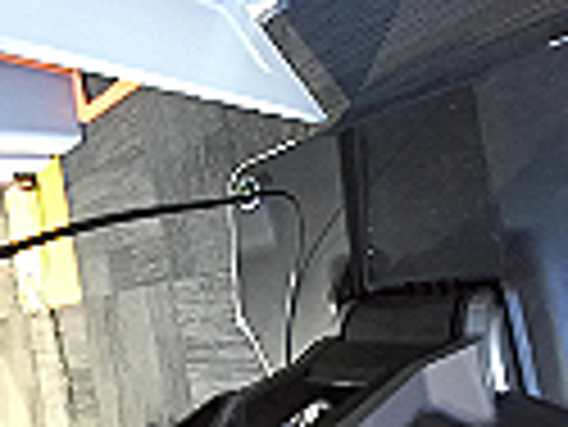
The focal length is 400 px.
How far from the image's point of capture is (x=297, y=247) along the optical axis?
0.595 m

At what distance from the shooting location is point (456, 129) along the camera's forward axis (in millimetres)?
493

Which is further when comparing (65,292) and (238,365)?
(65,292)

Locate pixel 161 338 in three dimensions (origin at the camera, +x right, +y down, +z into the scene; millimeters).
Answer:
(-386, 396, 1277)

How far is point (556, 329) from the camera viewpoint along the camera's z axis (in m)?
0.372

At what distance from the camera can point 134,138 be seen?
1342mm

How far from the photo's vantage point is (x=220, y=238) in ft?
3.585

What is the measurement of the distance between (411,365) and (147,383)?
1251mm

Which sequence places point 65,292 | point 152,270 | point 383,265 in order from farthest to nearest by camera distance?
point 65,292
point 152,270
point 383,265

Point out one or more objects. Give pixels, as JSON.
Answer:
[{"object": "black cable", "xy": [84, 229]}]

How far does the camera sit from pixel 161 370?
128.4 cm

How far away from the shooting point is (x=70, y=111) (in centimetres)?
151.8

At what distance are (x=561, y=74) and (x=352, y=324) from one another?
1.111 ft

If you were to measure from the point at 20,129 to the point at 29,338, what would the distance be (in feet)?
3.419

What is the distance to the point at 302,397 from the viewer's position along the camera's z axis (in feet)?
1.103

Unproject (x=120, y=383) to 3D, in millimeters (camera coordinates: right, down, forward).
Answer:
(-576, 604, 1433)

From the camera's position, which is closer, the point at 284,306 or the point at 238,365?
the point at 284,306

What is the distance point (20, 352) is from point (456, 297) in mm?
2212
